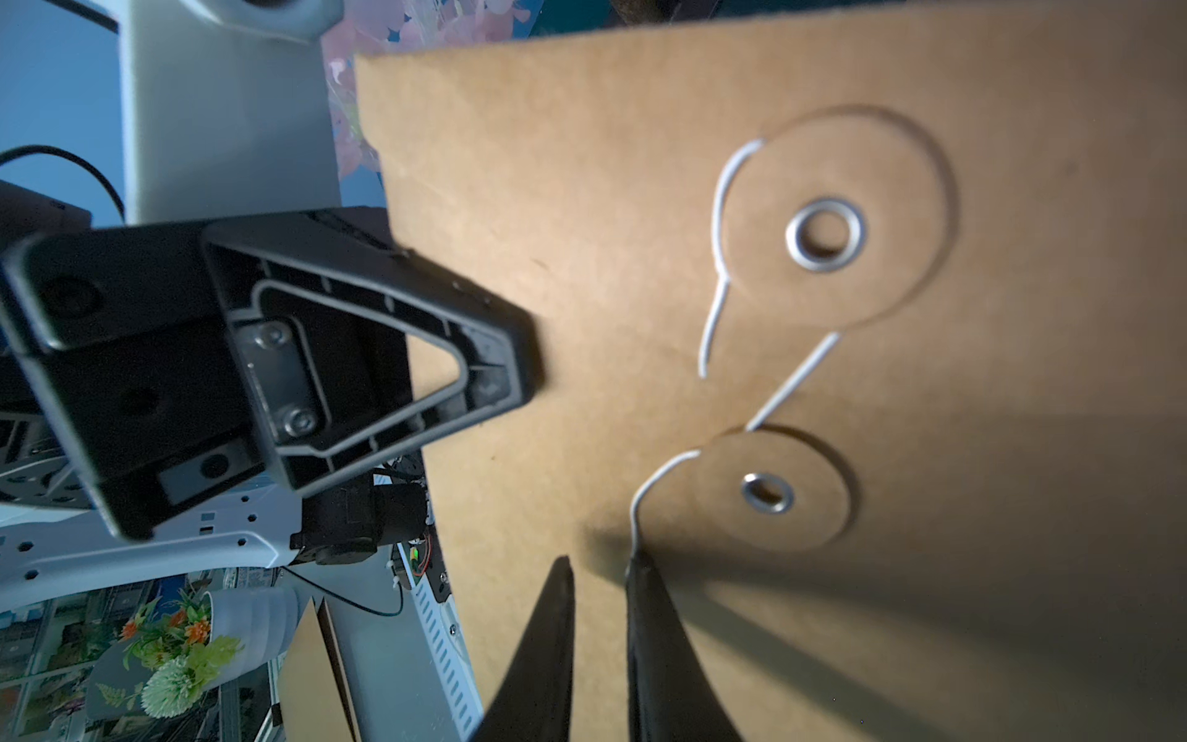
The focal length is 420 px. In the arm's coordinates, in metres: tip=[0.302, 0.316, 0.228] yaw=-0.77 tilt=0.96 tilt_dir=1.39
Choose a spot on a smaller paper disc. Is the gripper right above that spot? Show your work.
Smaller paper disc: at (802, 507)
Spot straight below the gripper: (597, 584)
Error right in the image ~ 0.047 m
Error up in the image ~ 0.018 m
Image right, in the arm's axes = (cos(yaw), sin(yaw)) = (cos(-0.77), sin(-0.77)) = (0.718, -0.696)
Image up, in the arm's axes = (-sin(yaw), cos(yaw)) = (0.696, 0.718)
Move = error right * image right + error up * image up = 0.047 * (0.718, -0.696) + 0.018 * (0.696, 0.718) = (0.046, -0.020) m
Target = tip + move = (0.302, 0.316) + (0.046, -0.020) = (0.348, 0.296) m
Distance to move = sqrt(0.046**2 + (-0.020)**2) = 0.050 m
Lined up (within 0.02 m)? 0.050 >= 0.02, so no
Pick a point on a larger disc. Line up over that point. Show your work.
Larger disc: at (829, 192)
Spot straight below the gripper: (597, 584)
Error right in the image ~ 0.060 m
Error up in the image ~ 0.054 m
Image right, in the arm's axes = (cos(yaw), sin(yaw)) = (cos(-0.77), sin(-0.77)) = (0.718, -0.696)
Image up, in the arm's axes = (-sin(yaw), cos(yaw)) = (0.696, 0.718)
Move = error right * image right + error up * image up = 0.060 * (0.718, -0.696) + 0.054 * (0.696, 0.718) = (0.081, -0.003) m
Target = tip + move = (0.302, 0.316) + (0.081, -0.003) = (0.383, 0.313) m
Distance to move = sqrt(0.081**2 + (-0.003)**2) = 0.081 m
Lined up already (within 0.02 m)? 0.081 >= 0.02, so no
